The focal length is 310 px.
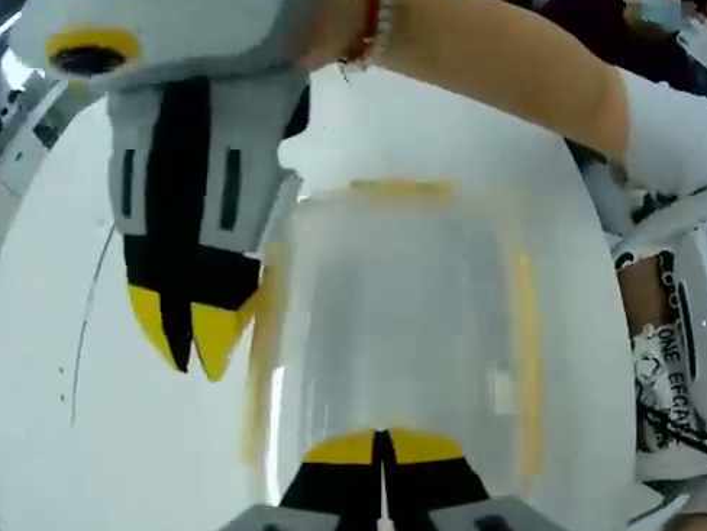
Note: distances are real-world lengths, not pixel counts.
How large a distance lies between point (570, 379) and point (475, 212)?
0.17 m

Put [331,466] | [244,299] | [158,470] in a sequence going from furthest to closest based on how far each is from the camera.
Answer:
[158,470]
[244,299]
[331,466]

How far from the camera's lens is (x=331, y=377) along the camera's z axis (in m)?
0.20

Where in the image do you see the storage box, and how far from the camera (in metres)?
[399,332], 0.214 metres

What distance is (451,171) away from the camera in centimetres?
27.8

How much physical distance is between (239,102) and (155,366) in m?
0.24

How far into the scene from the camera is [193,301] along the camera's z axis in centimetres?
10.4

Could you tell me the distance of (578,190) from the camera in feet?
0.86

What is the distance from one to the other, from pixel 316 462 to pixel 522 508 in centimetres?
5.7

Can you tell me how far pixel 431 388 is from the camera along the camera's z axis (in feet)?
0.64

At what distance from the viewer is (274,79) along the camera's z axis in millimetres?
78

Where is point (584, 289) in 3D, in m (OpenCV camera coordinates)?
(0.203, 0.018, 0.212)

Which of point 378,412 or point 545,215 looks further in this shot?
point 545,215

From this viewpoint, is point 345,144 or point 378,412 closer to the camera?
point 378,412

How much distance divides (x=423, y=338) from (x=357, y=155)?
0.19 metres

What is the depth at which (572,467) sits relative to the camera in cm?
14.8

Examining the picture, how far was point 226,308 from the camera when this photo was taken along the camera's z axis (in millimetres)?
103

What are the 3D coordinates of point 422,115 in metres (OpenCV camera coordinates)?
(0.077, -0.177, 0.321)
